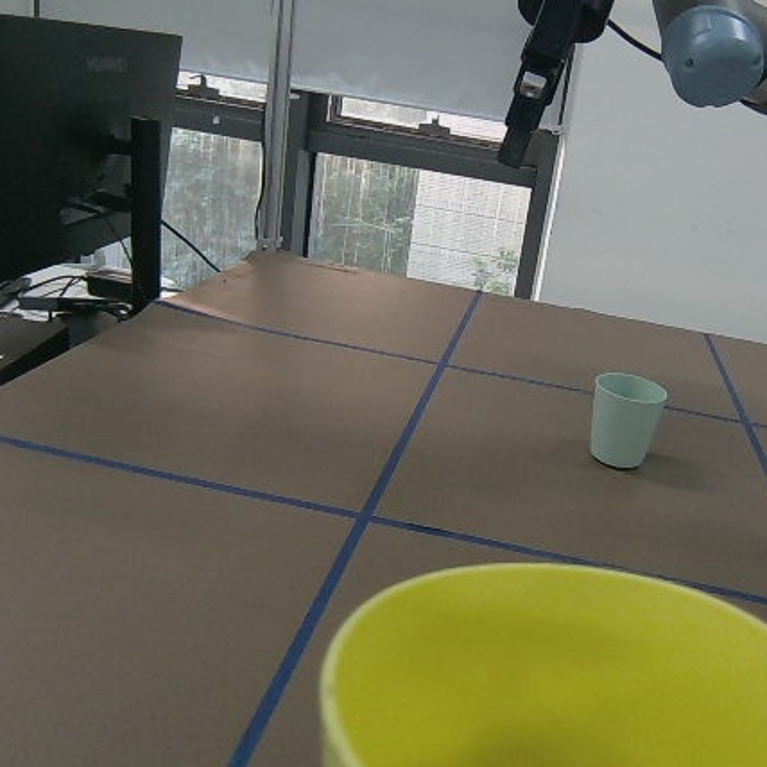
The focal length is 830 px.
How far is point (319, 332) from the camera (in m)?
1.114
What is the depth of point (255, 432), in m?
0.823
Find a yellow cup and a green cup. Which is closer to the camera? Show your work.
Yellow cup: at (497, 663), depth: about 14.3 cm
Green cup: at (628, 400), depth: about 85.4 cm
Compare the depths: 14.3 < 85.4
Closer: yellow cup
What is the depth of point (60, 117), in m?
1.051
